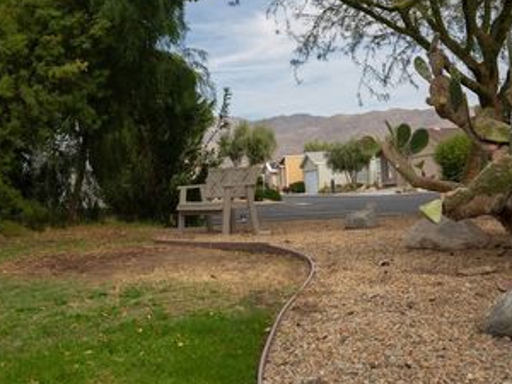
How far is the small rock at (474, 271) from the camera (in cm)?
596.5
